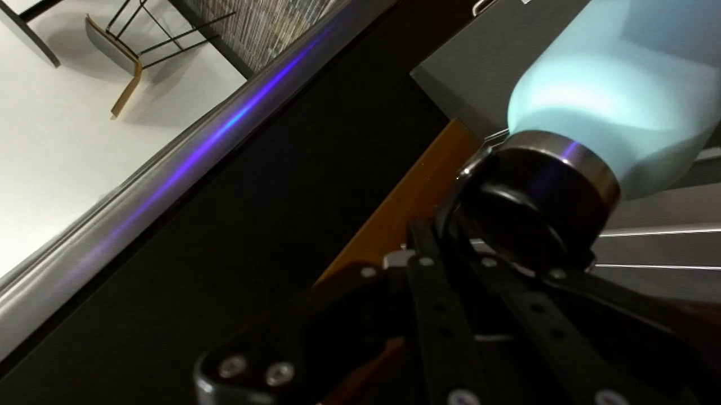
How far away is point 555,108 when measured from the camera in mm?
164

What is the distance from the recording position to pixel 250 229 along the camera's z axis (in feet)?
2.082

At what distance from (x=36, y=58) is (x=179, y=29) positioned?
868mm

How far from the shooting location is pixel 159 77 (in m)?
2.713

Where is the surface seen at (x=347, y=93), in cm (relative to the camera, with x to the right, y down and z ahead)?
(-2.4, -19.0, 71.3)

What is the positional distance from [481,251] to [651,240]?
187 millimetres

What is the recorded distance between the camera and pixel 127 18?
9.052ft

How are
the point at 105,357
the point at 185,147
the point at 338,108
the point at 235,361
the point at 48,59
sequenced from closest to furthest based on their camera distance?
the point at 235,361
the point at 105,357
the point at 185,147
the point at 338,108
the point at 48,59

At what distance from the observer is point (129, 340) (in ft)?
1.849

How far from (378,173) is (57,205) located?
237.0 cm

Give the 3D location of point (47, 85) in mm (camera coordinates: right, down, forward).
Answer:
(-1828, -690, 2412)

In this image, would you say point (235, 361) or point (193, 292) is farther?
point (193, 292)

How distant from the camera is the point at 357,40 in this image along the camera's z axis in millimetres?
736

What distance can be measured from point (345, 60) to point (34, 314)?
0.585 m

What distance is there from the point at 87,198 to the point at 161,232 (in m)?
2.207

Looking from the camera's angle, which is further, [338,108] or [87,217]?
[338,108]

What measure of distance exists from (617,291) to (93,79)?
3046mm

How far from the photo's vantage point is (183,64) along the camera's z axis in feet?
9.206

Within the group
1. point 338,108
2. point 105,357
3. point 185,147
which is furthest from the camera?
point 338,108

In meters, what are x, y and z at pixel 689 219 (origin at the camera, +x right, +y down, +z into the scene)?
(0.197, 0.009, 0.249)

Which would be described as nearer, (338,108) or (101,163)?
(338,108)

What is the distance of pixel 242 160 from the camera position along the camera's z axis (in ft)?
2.117

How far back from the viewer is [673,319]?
0.330ft
